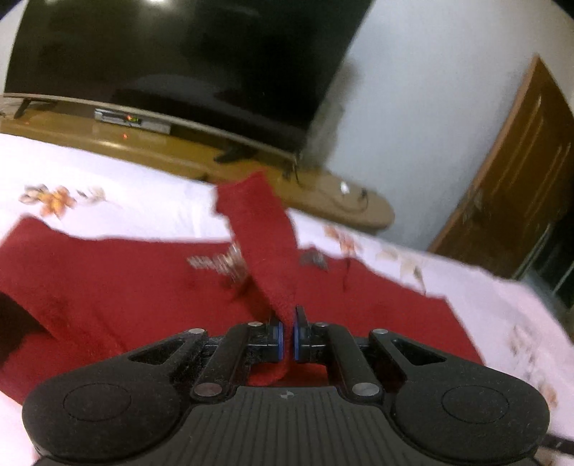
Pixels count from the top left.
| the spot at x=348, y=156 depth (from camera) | 104 cm |
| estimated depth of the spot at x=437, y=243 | 126 cm |
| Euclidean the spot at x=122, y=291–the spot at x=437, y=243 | 142 cm |
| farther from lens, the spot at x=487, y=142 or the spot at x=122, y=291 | the spot at x=487, y=142 |
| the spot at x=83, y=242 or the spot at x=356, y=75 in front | the spot at x=83, y=242 |
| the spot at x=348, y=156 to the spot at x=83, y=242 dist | 102 cm |
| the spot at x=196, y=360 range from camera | 8 cm |
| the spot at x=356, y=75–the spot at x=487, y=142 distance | 77 cm |
